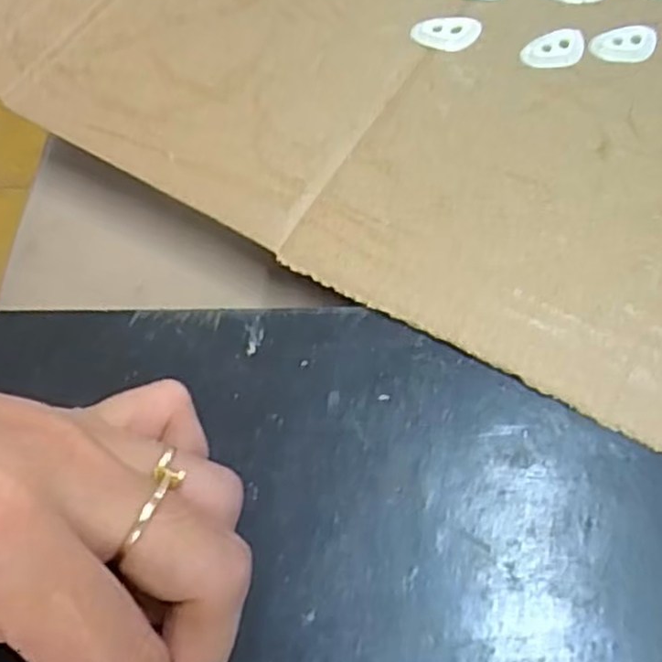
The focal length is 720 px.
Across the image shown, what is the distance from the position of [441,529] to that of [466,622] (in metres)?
0.023

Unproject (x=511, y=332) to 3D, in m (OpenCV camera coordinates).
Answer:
(0.054, 0.000, 0.213)

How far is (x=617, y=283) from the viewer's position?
219 mm

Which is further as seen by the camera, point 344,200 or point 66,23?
point 66,23

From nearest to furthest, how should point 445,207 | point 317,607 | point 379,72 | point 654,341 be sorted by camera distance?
point 317,607, point 654,341, point 445,207, point 379,72

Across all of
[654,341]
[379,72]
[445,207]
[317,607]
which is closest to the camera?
[317,607]

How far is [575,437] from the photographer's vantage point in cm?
20.0

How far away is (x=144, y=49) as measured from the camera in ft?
0.857

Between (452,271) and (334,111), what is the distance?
75mm

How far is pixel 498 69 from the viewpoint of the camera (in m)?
0.261

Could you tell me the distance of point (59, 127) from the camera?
250 mm

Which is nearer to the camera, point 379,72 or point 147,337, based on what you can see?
point 147,337

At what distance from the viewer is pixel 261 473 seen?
200 millimetres

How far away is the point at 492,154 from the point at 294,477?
126mm

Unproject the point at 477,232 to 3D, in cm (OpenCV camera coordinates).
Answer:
(4.7, -3.1, 22.8)

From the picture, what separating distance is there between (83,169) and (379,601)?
196 mm

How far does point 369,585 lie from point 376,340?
70 mm

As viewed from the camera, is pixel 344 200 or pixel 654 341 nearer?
pixel 654 341

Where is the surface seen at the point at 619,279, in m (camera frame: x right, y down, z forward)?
(0.089, -0.016, 0.219)

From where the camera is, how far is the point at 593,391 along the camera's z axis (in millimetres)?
204

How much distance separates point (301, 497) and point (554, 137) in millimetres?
146

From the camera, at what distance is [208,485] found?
6.65 inches

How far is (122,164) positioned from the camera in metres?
0.246
